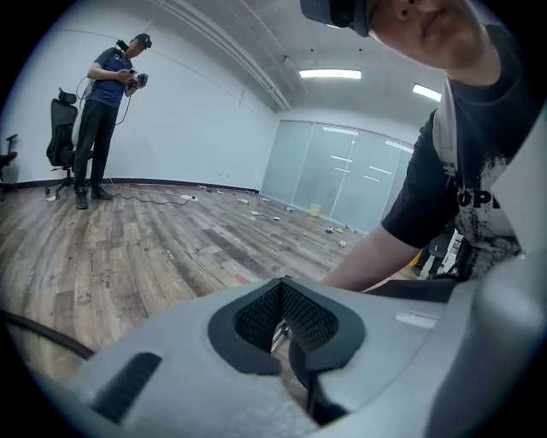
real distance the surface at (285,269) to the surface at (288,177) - 108.7 inches.
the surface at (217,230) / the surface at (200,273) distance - 19.1 inches.
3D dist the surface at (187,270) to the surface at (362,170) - 122.7 inches.
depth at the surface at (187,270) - 19.8 inches.
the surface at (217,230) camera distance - 38.1 inches.
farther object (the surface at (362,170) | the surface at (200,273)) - The surface at (362,170).
